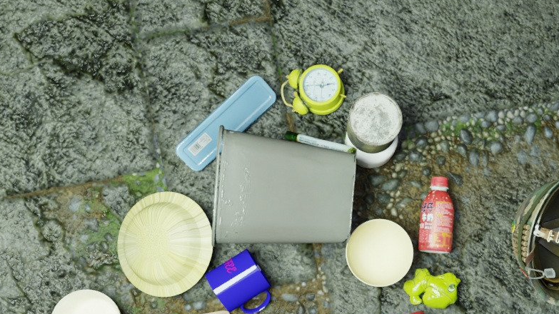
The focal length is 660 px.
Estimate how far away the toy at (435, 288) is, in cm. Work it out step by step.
Endpoints: (403, 285), (457, 295)
True size ≈ 10.1 cm
Size in pixels = √((457 - 403)² + (295 - 285)²) = 55 px
Distance from the camera = focal length × true size / size in pixels = 660 × 10.1 / 55 = 121.2 cm
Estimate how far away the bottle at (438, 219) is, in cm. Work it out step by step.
Endpoints: (439, 176), (434, 252)
True size ≈ 14.1 cm
Size in pixels = √((439 - 434)² + (252 - 176)²) = 76 px
Distance from the camera = focal length × true size / size in pixels = 660 × 14.1 / 76 = 122.4 cm
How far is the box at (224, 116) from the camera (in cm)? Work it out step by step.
Endpoints: (184, 162), (267, 85)
True size ≈ 20.8 cm
Size in pixels = √((267 - 184)² + (162 - 85)²) = 113 px
Distance from the camera = focal length × true size / size in pixels = 660 × 20.8 / 113 = 121.5 cm
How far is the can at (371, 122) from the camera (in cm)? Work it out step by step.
Endpoints: (374, 92), (374, 153)
True size ≈ 10.4 cm
Size in pixels = 153 - 92 = 61 px
Distance from the camera = focal length × true size / size in pixels = 660 × 10.4 / 61 = 112.5 cm
